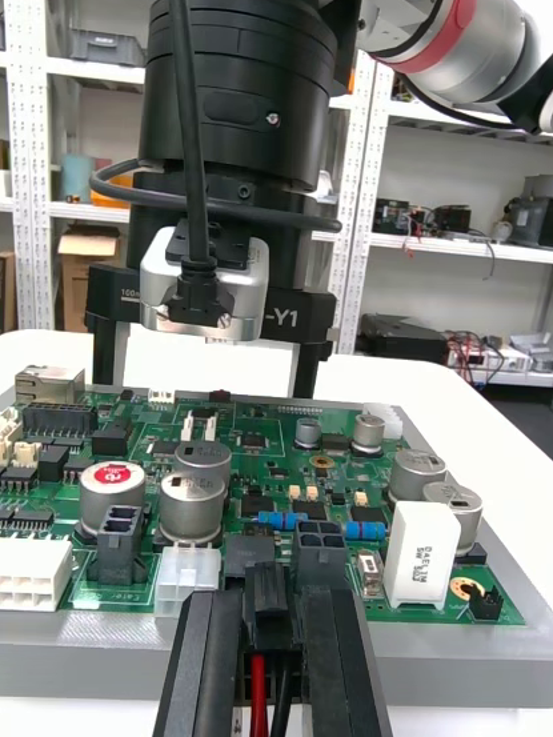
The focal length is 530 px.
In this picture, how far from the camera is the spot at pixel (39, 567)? 0.130 m.
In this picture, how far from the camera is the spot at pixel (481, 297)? 3.015 m.
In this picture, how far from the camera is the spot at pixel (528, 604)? 0.143 m.
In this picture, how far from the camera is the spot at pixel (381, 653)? 0.126 m.
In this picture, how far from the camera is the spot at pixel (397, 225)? 2.534 m.
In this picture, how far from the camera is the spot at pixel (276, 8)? 0.217 m.
